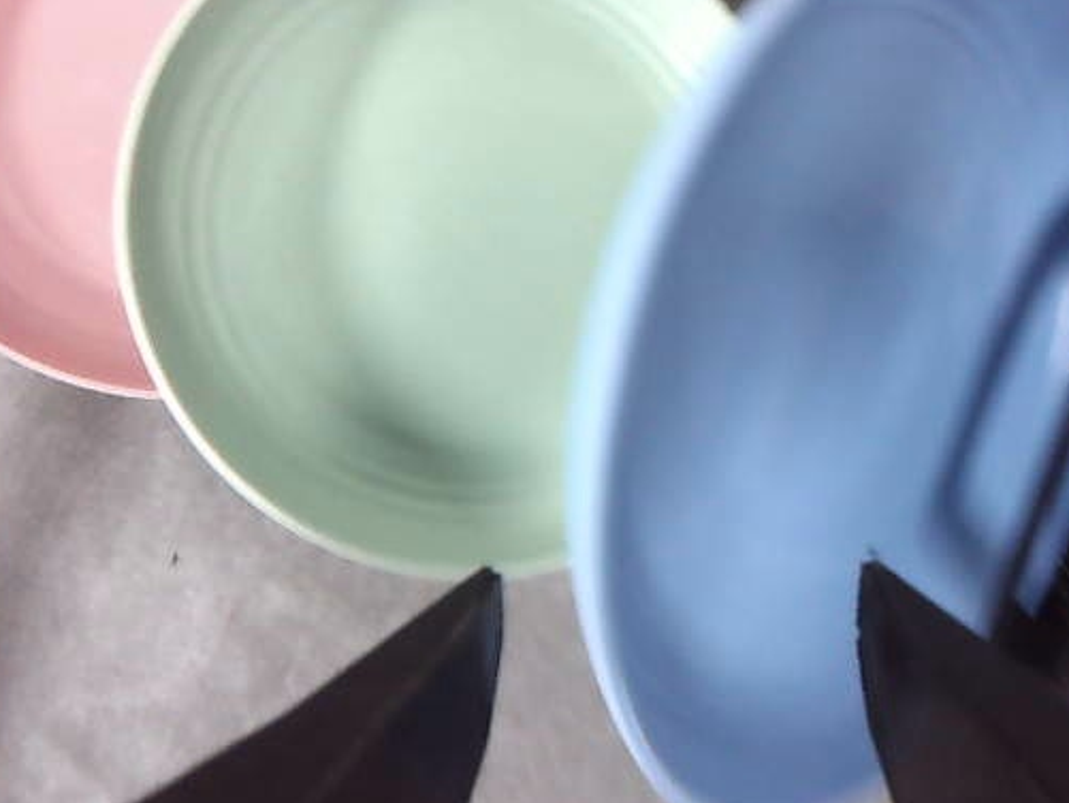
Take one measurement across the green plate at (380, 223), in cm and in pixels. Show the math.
Actual span ≈ 13.7 cm
Edges: (131, 124), (593, 267)
Apparent span = √((593 - 131)² + (267 - 124)²) = 484 px
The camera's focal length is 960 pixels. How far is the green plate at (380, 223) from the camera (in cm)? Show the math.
Distance = focal length × actual span / apparent span = 960 × 13.7 / 484 = 27.2 cm
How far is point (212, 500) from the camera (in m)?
0.422
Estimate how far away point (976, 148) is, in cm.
23.4
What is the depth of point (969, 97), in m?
0.223
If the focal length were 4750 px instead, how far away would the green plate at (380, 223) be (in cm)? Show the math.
Distance = focal length × actual span / apparent span = 4750 × 13.7 / 484 = 134.5 cm
